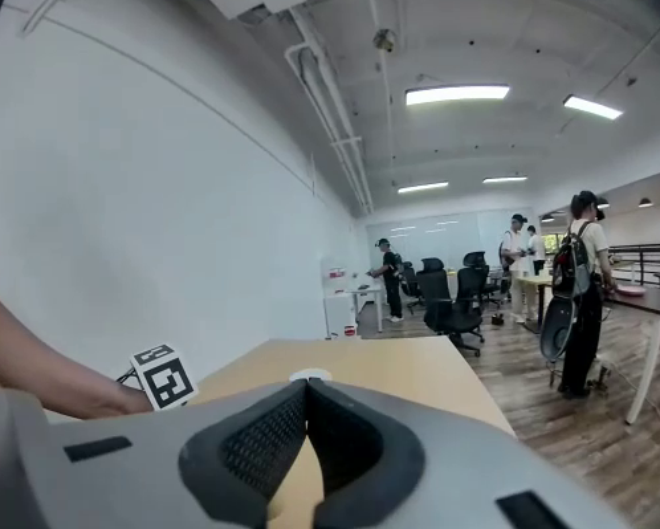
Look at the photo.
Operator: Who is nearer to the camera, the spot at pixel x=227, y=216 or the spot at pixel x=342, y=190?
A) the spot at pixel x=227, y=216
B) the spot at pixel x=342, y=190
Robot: A) the spot at pixel x=227, y=216
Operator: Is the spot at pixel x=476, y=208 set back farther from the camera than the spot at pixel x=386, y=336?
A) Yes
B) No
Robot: A) Yes
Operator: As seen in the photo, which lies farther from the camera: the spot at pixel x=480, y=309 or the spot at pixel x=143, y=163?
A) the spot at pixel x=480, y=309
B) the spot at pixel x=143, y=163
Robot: A) the spot at pixel x=480, y=309
